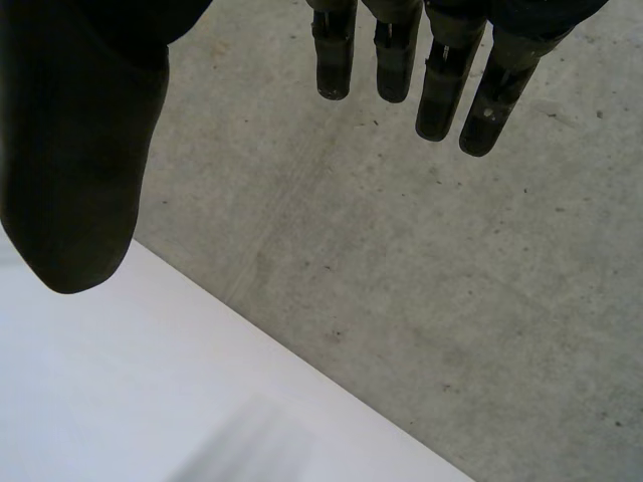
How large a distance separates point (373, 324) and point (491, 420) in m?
0.24

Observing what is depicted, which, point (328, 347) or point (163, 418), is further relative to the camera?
point (328, 347)

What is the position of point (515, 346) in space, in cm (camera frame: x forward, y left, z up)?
(63.0, -31.7, -17.5)

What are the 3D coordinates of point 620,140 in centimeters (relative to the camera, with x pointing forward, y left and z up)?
(58.2, -44.9, 14.5)

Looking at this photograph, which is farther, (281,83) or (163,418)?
(281,83)

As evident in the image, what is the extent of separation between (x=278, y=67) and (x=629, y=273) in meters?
0.66

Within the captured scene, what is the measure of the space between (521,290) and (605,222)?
15.7 cm

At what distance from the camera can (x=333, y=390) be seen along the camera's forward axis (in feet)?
2.22

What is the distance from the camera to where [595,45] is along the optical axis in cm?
58.6

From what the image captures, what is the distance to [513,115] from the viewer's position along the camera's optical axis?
616 mm

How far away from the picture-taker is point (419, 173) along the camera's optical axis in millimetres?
658

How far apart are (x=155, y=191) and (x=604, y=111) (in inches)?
30.79

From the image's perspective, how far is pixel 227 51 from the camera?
733 millimetres

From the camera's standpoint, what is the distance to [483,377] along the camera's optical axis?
0.64m

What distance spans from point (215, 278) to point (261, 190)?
0.19 metres

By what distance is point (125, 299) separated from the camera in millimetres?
592

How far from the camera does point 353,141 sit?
2.240 feet

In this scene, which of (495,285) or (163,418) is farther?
(495,285)

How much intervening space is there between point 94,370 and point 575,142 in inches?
28.73

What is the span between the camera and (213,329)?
25.69 inches

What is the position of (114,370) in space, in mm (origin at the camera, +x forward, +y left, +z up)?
(468, 243, -158)
